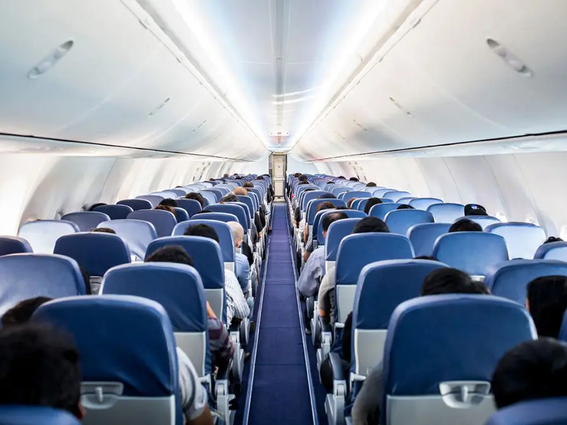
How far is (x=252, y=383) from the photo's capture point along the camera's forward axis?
5.28 metres

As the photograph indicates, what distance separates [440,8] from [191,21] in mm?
2636

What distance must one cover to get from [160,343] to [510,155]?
7609mm

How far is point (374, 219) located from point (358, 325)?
6.16 ft

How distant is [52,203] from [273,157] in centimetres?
2899

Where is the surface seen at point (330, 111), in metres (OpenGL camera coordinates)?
(0.94, 2.02, -10.51)

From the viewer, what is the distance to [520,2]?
2628 millimetres

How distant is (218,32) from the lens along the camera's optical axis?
5.38 m

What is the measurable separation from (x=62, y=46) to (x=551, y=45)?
2845 mm

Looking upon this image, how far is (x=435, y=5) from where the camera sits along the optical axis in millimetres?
3326

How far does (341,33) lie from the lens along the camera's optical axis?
18.0 ft

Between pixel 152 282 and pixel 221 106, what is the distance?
6.90 metres

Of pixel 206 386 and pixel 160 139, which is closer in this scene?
pixel 206 386

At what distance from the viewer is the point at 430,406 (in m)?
2.12

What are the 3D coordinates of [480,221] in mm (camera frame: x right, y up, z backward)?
(2300, -109, -6118)

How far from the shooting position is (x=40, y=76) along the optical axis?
3429 millimetres

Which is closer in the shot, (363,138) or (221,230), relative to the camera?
(221,230)

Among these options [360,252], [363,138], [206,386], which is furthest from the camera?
[363,138]

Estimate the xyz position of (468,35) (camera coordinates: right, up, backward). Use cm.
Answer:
(120, 115, -341)

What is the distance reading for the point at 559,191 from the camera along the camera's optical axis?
7165 mm

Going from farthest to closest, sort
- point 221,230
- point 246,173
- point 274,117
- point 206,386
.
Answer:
point 246,173, point 274,117, point 221,230, point 206,386

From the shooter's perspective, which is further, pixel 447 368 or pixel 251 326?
pixel 251 326

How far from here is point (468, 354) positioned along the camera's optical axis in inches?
81.4
